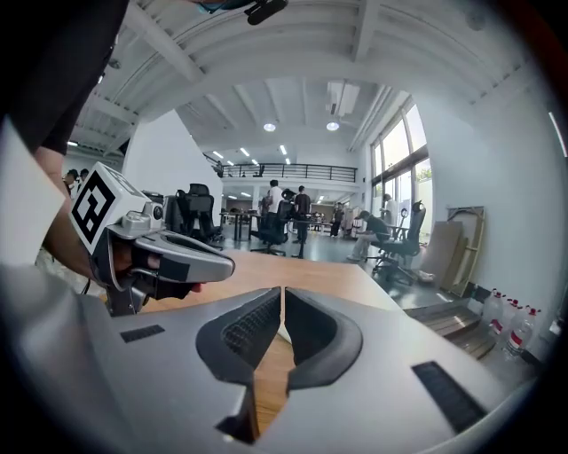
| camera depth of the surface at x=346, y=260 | 2.59 meters |
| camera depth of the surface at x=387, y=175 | 3.65 meters |
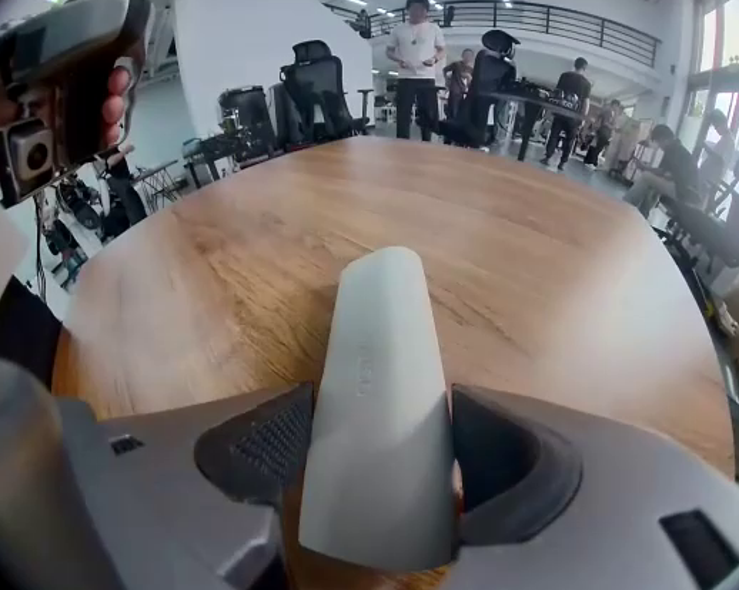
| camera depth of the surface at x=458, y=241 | 0.21 meters |
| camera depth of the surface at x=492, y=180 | 0.35 meters |
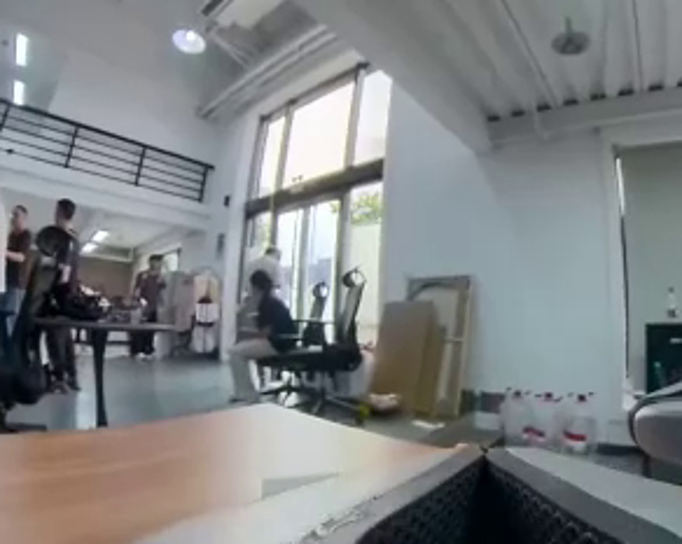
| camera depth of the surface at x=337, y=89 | 5.24 meters |
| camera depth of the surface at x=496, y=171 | 2.85 meters |
